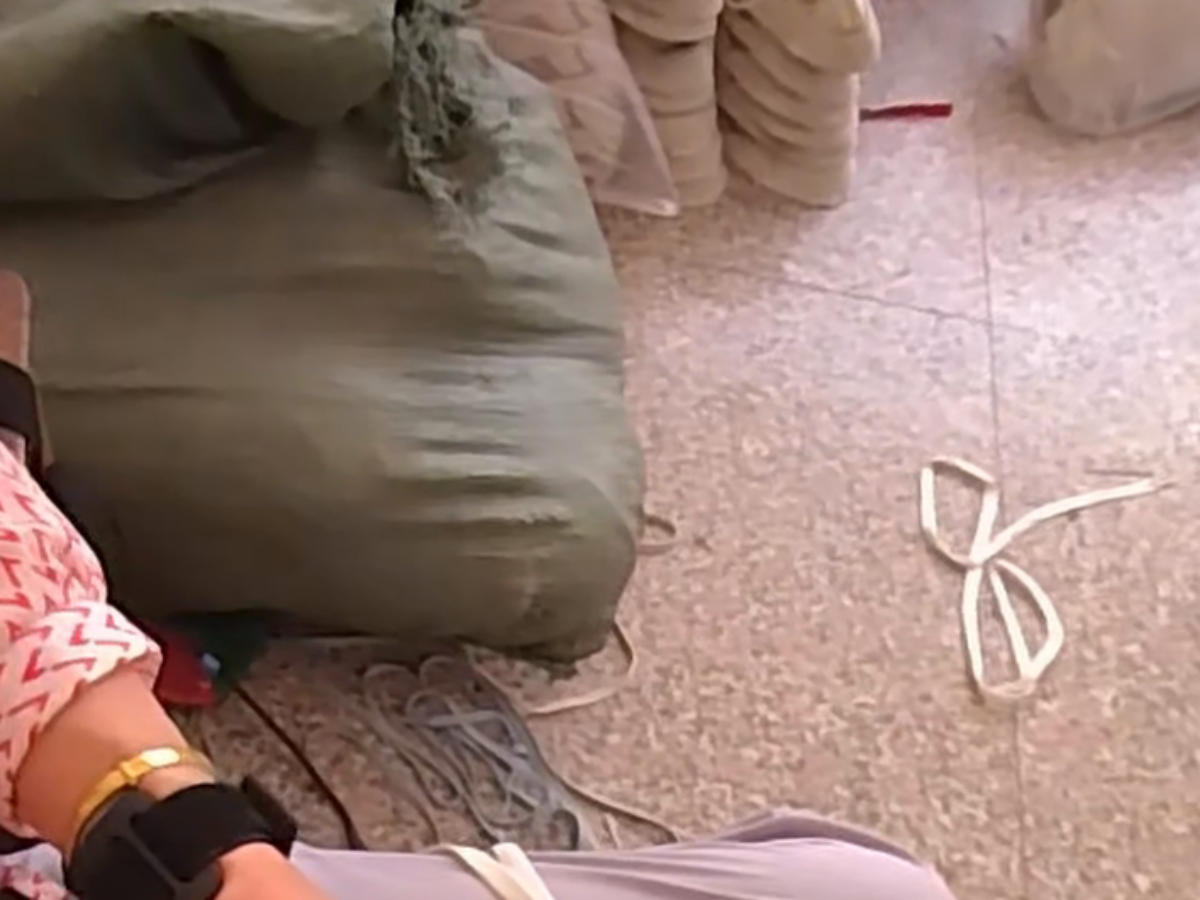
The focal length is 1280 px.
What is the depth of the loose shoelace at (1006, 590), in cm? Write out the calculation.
Edge pixels: (981, 469), (981, 703)
True size ~ 20.5 cm
Size in the image = 703 - 469 = 234 px
Distance = focal length * true size / size in the image = 1280 * 20.5 / 234 = 112.1 cm
